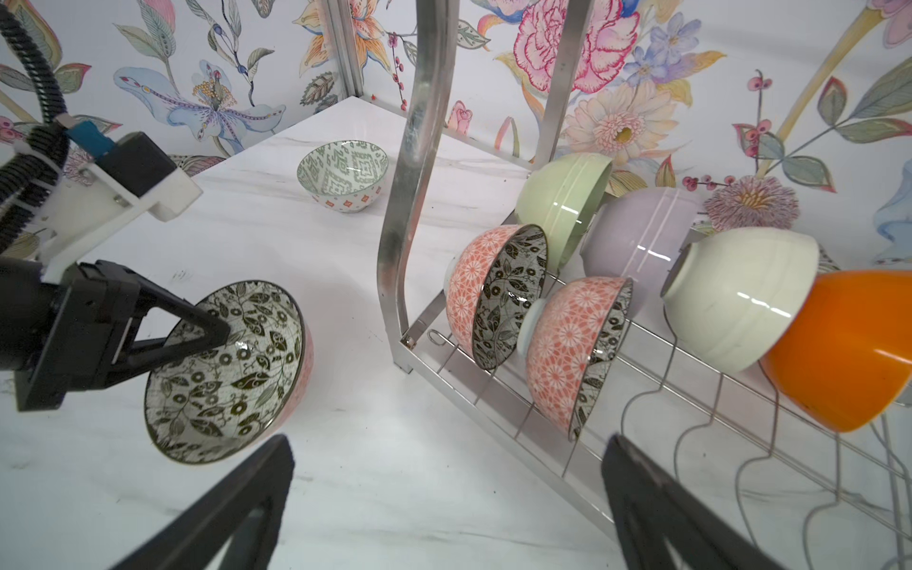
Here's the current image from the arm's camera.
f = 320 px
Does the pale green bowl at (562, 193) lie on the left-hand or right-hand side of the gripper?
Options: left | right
right
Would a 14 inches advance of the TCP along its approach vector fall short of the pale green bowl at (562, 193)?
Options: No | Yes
No
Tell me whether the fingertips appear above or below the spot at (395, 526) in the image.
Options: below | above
above
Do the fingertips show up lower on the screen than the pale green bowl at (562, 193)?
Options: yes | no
yes
